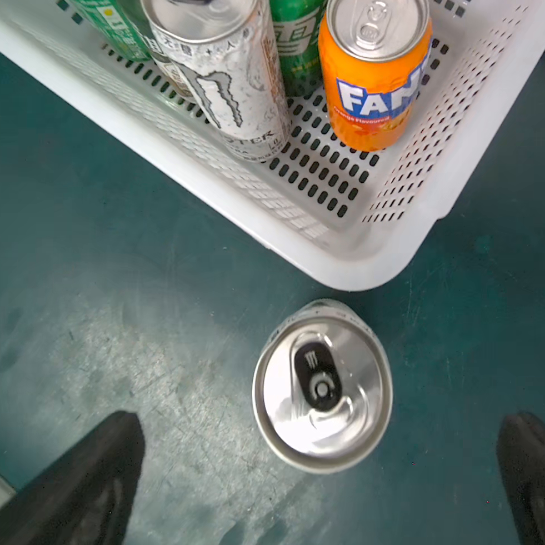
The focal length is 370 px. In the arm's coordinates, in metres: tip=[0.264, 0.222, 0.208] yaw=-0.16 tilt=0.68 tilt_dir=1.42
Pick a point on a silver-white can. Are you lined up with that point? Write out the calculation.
Silver-white can: at (323, 373)
Spot straight below the gripper: (315, 394)
Offset right in the picture: about 0.003 m
Offset up in the picture: about 0.008 m
Picture right, in the arm's axes = (cos(yaw), sin(yaw)) = (cos(-0.16), sin(-0.16)) = (0.987, -0.159)
Picture up, in the arm's axes = (-sin(yaw), cos(yaw)) = (0.159, 0.987)
Move = offset right * picture right + offset up * picture up = 0.003 * (0.987, -0.159) + 0.008 * (0.159, 0.987) = (0.004, 0.007) m
Target = tip + move = (0.264, 0.222) + (0.004, 0.007) = (0.268, 0.229) m
Length of the move = sqrt(0.004^2 + 0.007^2) = 0.008 m
Lined up (within 0.02 m)? 0.008 < 0.02, so yes
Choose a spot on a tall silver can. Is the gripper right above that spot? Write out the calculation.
Tall silver can: at (204, 0)
Spot straight below the gripper: (315, 394)
Offset right in the picture: about -0.052 m
Offset up in the picture: about 0.157 m
Picture right, in the arm's axes = (cos(yaw), sin(yaw)) = (cos(-0.16), sin(-0.16)) = (0.987, -0.159)
Picture up, in the arm's axes = (-sin(yaw), cos(yaw)) = (0.159, 0.987)
Move = offset right * picture right + offset up * picture up = -0.052 * (0.987, -0.159) + 0.157 * (0.159, 0.987) = (-0.026, 0.163) m
Target = tip + move = (0.264, 0.222) + (-0.026, 0.163) = (0.238, 0.385) m
Length of the move = sqrt((-0.026)^2 + 0.163^2) = 0.165 m
Lined up (within 0.02 m)? 0.165 >= 0.02, so no
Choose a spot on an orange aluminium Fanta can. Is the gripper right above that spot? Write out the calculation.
Orange aluminium Fanta can: at (375, 37)
Spot straight below the gripper: (315, 394)
Offset right in the picture: about 0.030 m
Offset up in the picture: about 0.163 m
Picture right, in the arm's axes = (cos(yaw), sin(yaw)) = (cos(-0.16), sin(-0.16)) = (0.987, -0.159)
Picture up, in the arm's axes = (-sin(yaw), cos(yaw)) = (0.159, 0.987)
Move = offset right * picture right + offset up * picture up = 0.030 * (0.987, -0.159) + 0.163 * (0.159, 0.987) = (0.056, 0.156) m
Target = tip + move = (0.264, 0.222) + (0.056, 0.156) = (0.320, 0.378) m
Length of the move = sqrt(0.056^2 + 0.156^2) = 0.166 m
Lined up (within 0.02 m)? 0.166 >= 0.02, so no
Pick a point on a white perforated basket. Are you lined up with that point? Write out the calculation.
White perforated basket: at (341, 208)
Spot straight below the gripper: (315, 394)
Offset right in the picture: about 0.021 m
Offset up in the picture: about 0.109 m
Picture right, in the arm's axes = (cos(yaw), sin(yaw)) = (cos(-0.16), sin(-0.16)) = (0.987, -0.159)
Picture up, in the arm's axes = (-sin(yaw), cos(yaw)) = (0.159, 0.987)
Move = offset right * picture right + offset up * picture up = 0.021 * (0.987, -0.159) + 0.109 * (0.159, 0.987) = (0.038, 0.104) m
Target = tip + move = (0.264, 0.222) + (0.038, 0.104) = (0.302, 0.326) m
Length of the move = sqrt(0.038^2 + 0.104^2) = 0.111 m
Lined up (within 0.02 m)? 0.111 >= 0.02, so no
